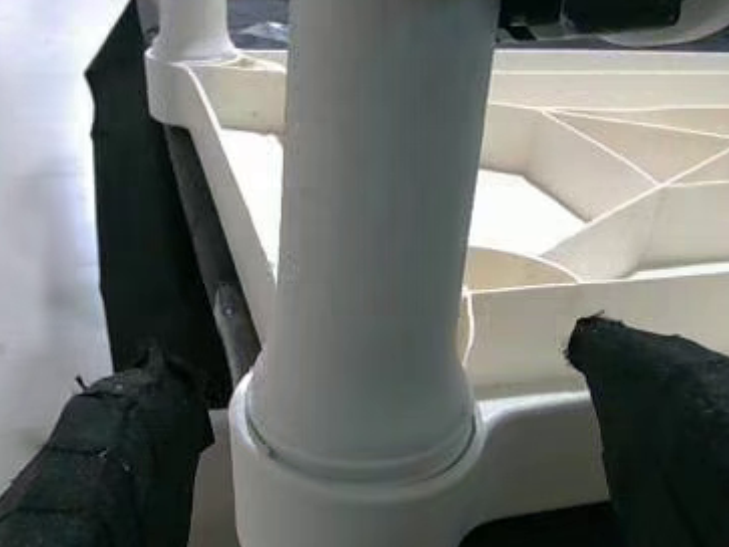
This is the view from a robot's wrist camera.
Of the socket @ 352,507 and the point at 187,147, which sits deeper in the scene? the point at 187,147
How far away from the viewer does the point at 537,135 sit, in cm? Depth: 36.9 centimeters.
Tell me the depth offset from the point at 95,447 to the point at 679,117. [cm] Looks like 31.2 centimeters.
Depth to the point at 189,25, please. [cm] Roughly 43.8 centimeters.
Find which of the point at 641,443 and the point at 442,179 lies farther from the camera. I think the point at 442,179.
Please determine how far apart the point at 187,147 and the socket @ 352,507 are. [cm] Close to 27.9 centimeters.
